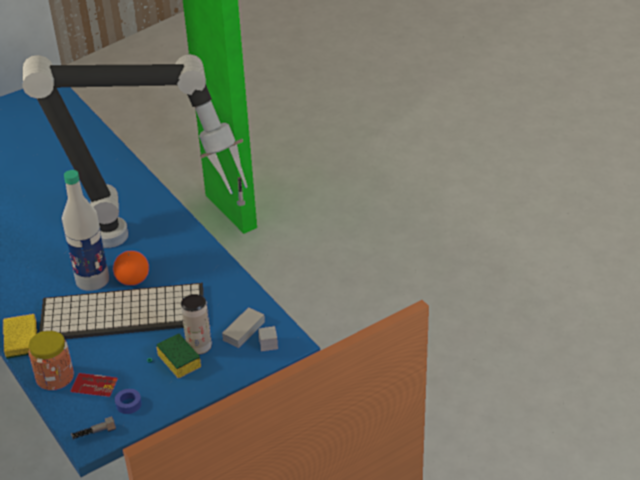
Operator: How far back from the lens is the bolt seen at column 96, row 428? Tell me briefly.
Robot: 2.39 metres.
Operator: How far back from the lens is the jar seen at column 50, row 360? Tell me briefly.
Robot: 2.44 metres.
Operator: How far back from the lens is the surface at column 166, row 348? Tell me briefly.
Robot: 2.54 metres.
